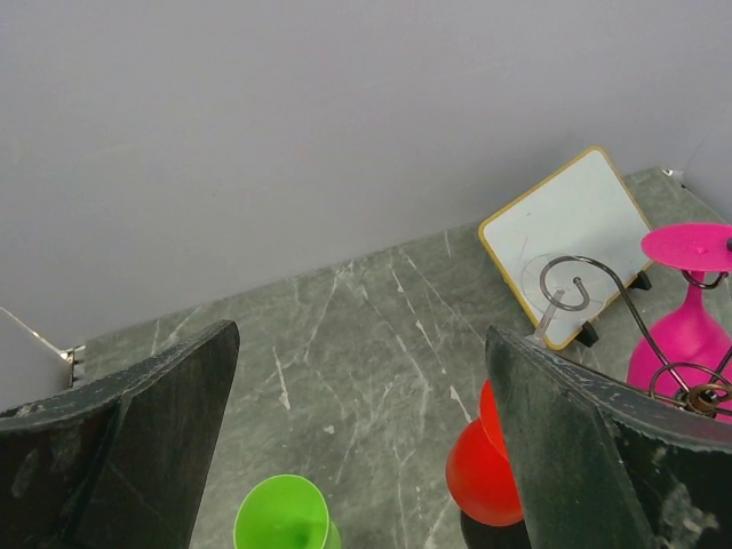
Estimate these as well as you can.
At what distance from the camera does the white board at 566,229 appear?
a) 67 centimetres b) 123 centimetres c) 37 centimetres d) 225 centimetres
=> a
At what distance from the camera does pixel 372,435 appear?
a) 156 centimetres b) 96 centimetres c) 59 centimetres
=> c
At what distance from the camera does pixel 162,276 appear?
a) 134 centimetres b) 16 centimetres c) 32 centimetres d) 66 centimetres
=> d
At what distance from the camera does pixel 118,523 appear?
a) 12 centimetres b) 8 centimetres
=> b
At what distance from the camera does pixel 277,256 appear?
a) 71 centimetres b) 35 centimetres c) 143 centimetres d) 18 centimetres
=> a
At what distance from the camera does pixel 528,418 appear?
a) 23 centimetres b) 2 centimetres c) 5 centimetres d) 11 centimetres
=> d
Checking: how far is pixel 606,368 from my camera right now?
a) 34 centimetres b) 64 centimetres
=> b
